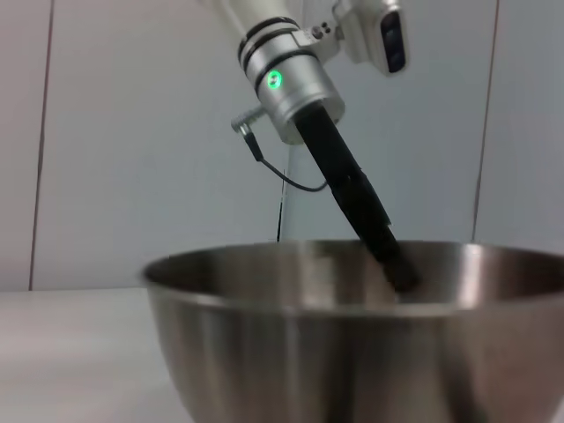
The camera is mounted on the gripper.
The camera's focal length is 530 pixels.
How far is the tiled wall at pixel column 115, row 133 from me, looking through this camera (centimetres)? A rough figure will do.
about 79 cm

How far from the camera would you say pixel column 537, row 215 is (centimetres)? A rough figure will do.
about 61 cm

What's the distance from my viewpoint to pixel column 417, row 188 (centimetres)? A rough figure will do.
about 75 cm

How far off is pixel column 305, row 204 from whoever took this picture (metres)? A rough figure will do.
about 0.94 m

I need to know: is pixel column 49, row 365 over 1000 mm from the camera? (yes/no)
no

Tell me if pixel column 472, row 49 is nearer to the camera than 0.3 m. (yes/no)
no

